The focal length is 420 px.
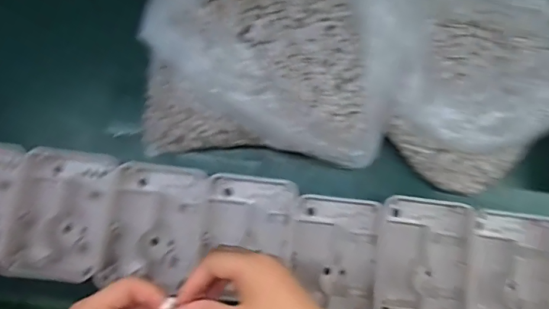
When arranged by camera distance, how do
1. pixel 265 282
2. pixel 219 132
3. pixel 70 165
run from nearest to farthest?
pixel 265 282 < pixel 219 132 < pixel 70 165

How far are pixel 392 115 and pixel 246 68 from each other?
0.532 ft

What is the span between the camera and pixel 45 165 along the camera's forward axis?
1.631 ft

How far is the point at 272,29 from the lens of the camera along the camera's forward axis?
1.511 ft

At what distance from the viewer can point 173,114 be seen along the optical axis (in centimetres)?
45.2

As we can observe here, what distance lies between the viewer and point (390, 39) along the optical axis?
0.41 metres

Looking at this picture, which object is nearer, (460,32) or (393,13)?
(393,13)

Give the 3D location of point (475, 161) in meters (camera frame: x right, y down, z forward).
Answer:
(0.220, 0.007, 0.440)

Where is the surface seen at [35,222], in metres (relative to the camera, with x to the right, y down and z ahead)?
(-0.257, 0.071, 0.498)

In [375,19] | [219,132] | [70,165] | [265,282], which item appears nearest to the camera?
[265,282]

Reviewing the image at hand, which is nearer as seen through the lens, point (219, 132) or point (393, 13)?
point (393, 13)

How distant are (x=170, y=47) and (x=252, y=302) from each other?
0.24 m

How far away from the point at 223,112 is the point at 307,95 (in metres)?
0.09

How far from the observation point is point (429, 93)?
0.41 metres

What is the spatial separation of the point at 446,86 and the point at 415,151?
0.08m

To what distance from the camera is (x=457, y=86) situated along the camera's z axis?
440 millimetres

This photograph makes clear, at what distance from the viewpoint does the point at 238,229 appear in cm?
48.0

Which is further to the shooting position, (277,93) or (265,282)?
(277,93)

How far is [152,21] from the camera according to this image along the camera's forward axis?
1.314ft

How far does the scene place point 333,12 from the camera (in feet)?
1.48

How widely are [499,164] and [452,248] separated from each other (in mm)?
111

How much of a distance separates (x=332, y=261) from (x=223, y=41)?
0.880ft

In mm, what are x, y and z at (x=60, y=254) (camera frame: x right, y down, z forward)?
(-230, 106, 498)
